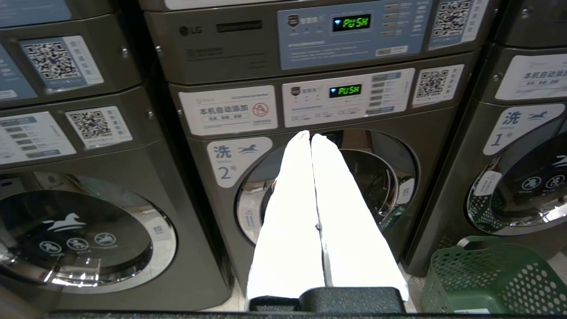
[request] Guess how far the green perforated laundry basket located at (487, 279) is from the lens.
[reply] about 111.2 centimetres
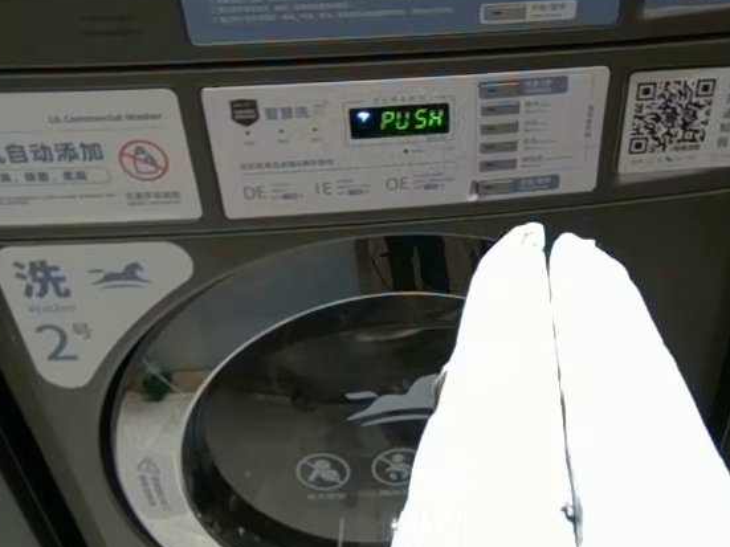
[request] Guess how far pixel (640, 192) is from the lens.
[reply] about 66.3 centimetres
